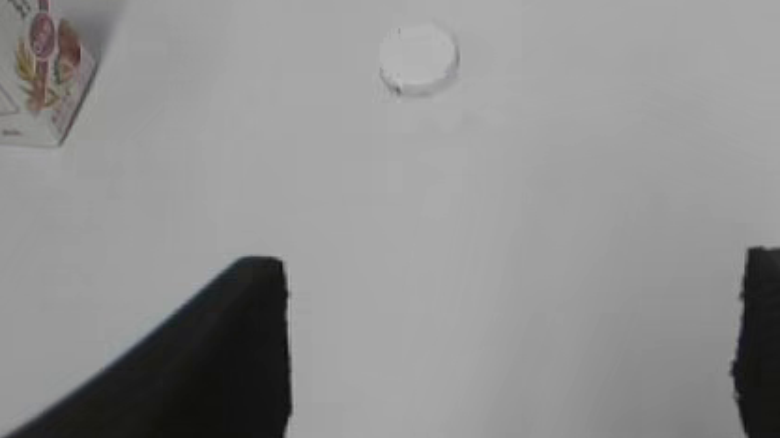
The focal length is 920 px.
**How far are the fingers' ends from the bottle, in centimetres? Answer in a sentence.**
The separation between the fingertips and the bottle measures 33 centimeters.

